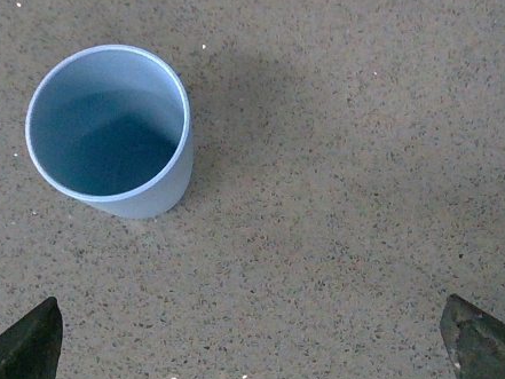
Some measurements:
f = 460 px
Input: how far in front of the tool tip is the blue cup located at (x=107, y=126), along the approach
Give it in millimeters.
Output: 187
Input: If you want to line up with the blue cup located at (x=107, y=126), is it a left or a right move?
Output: left
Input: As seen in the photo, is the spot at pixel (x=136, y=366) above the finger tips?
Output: no
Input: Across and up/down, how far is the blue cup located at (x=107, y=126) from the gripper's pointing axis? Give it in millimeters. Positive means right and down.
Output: -65, 21
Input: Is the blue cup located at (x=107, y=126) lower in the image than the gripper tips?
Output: no
